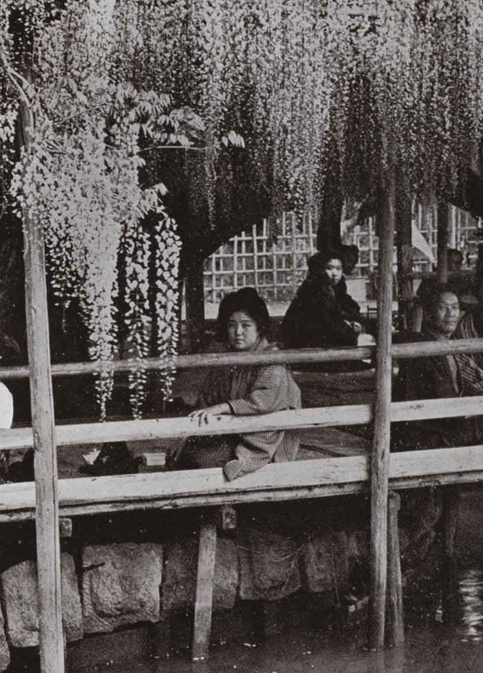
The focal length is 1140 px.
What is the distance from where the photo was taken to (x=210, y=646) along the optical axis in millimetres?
6850

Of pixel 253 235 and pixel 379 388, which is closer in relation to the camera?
pixel 379 388

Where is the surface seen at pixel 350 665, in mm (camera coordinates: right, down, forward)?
(612, 1854, 6458)

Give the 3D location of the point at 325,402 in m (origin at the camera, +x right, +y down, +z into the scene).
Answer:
(0.67, 0.52, 9.09)

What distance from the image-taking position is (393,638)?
6.71 metres

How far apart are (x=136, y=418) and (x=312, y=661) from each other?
184 centimetres

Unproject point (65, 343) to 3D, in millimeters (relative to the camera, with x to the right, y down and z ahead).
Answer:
(-1311, 50, 8505)

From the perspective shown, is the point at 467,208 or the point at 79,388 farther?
the point at 79,388

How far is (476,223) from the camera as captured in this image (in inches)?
610

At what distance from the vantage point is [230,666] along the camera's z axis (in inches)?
257

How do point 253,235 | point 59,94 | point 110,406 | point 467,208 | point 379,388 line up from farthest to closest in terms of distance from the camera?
point 253,235
point 110,406
point 467,208
point 379,388
point 59,94

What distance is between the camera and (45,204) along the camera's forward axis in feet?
16.1

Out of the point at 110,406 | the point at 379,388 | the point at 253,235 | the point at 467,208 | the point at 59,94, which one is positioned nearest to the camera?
the point at 59,94

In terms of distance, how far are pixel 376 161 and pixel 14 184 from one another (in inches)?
82.8

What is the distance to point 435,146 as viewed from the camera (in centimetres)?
601

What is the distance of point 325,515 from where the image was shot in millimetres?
6946

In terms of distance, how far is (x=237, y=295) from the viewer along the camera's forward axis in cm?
622

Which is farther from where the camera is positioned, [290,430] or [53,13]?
[290,430]

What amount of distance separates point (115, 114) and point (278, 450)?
2.27 meters

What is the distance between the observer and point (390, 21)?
17.4 ft

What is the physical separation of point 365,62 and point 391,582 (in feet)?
10.0

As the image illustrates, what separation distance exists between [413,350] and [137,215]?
193 cm

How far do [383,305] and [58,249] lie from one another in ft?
6.20
